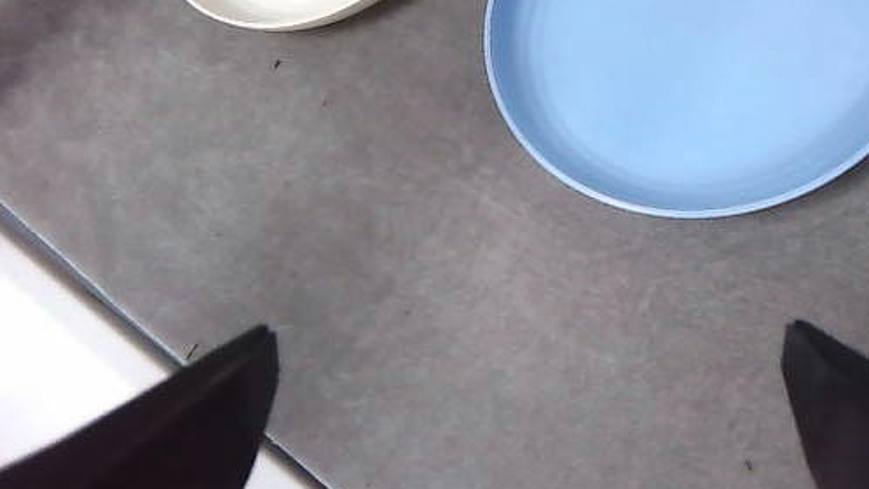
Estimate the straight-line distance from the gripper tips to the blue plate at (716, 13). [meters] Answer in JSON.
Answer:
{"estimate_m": 0.280}
